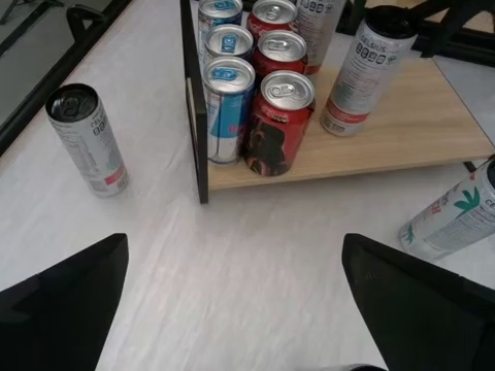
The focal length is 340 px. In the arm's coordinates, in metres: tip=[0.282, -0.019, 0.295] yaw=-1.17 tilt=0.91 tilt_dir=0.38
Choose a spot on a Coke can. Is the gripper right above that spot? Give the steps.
Coke can: pixel (279, 53)
Going straight down, the gripper lands at: (204, 351)
Offset right in the image ~ 0.076 m
Offset up in the image ~ 0.273 m
Image right, in the arm's axes = (cos(yaw), sin(yaw)) = (cos(-1.17), sin(-1.17)) = (0.390, -0.921)
Image up, in the arm's axes = (-sin(yaw), cos(yaw)) = (0.921, 0.390)
Move = offset right * image right + offset up * image up = 0.076 * (0.390, -0.921) + 0.273 * (0.921, 0.390) = (0.281, 0.036) m
Goal = tip + move = (0.282, -0.019) + (0.281, 0.036) = (0.563, 0.017) m
Length of the move = sqrt(0.281**2 + 0.036**2) = 0.283 m
Lined up (within 0.02 m)? 0.283 >= 0.02, so no
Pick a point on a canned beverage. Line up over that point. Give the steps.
Canned beverage: pixel (73, 104)
Going straight down, the gripper lands at: (204, 351)
Offset right in the image ~ -0.138 m
Offset up in the image ~ 0.210 m
Image right, in the arm's axes = (cos(yaw), sin(yaw)) = (cos(-1.17), sin(-1.17)) = (0.390, -0.921)
Image up, in the arm's axes = (-sin(yaw), cos(yaw)) = (0.921, 0.390)
Move = offset right * image right + offset up * image up = -0.138 * (0.390, -0.921) + 0.210 * (0.921, 0.390) = (0.140, 0.209) m
Goal = tip + move = (0.282, -0.019) + (0.140, 0.209) = (0.422, 0.190) m
Length of the move = sqrt(0.140**2 + 0.209**2) = 0.252 m
Already lined up (within 0.02 m)? 0.252 >= 0.02, so no
